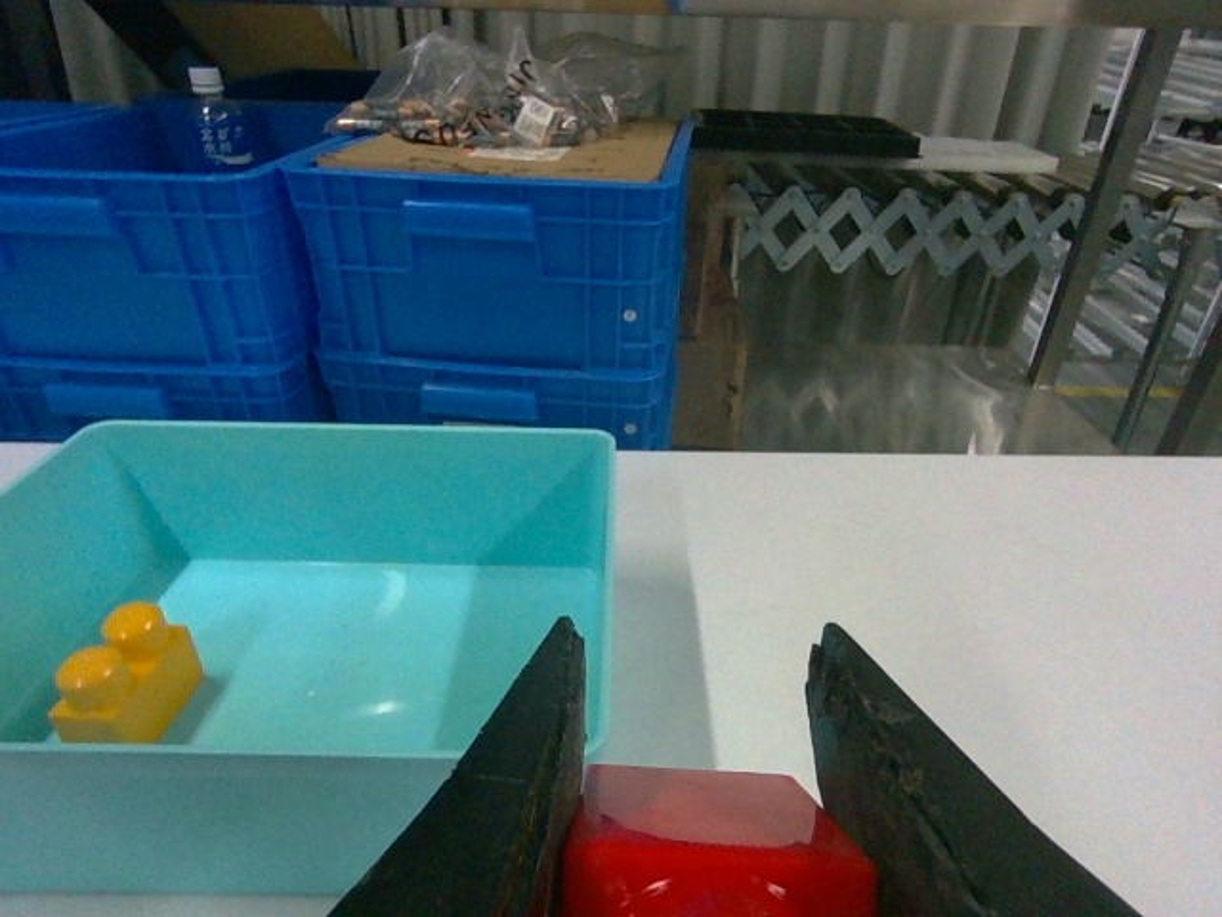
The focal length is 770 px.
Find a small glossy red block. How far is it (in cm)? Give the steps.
Pixel: (663, 841)
Opposite edges: (568, 841), (852, 841)
Size in pixels = 852 - 568 = 284 px
Physical size ≈ 3.0 cm
Depth = focal length × physical size / size in pixels = 770 × 3.0 / 284 = 8.1 cm
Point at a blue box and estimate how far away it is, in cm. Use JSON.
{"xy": [367, 577], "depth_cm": 48.1}
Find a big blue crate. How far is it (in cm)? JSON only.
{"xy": [468, 268], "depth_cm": 62.1}
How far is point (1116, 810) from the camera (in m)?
0.37
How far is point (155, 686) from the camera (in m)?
0.36
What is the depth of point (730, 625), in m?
0.46
